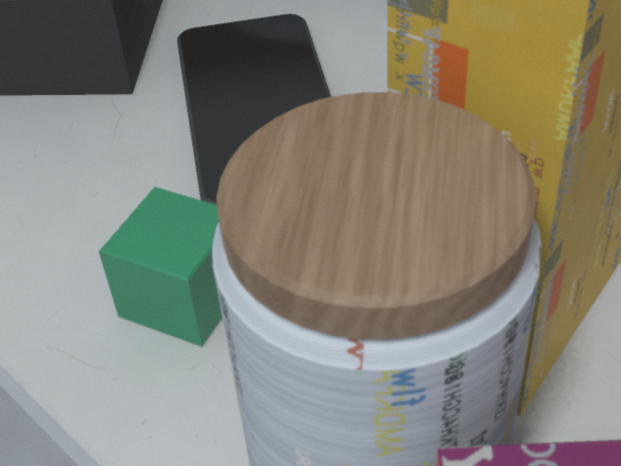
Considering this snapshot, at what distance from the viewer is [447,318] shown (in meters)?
0.218

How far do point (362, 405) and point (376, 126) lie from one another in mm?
73

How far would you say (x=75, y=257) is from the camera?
41.5cm

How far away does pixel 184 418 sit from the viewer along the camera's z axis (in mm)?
352

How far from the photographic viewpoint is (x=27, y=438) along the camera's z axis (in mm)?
1210

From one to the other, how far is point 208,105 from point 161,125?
0.026 metres

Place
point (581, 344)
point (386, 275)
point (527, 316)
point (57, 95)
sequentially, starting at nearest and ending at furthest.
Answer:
point (386, 275)
point (527, 316)
point (581, 344)
point (57, 95)

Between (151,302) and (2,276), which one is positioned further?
(2,276)

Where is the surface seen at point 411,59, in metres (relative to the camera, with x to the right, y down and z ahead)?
(0.029, -0.049, 0.271)

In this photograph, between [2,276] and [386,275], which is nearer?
[386,275]

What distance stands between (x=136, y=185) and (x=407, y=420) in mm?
245

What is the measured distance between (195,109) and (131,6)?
7.0cm

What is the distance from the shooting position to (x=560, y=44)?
0.238 metres

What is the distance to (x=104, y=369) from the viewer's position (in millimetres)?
371

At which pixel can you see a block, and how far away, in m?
(166, 266), 0.353 m

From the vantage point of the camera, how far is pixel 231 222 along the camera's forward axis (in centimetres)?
23.0

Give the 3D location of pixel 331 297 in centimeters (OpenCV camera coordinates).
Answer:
(0.5, 1.4, 21.3)

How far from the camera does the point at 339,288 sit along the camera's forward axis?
0.213m
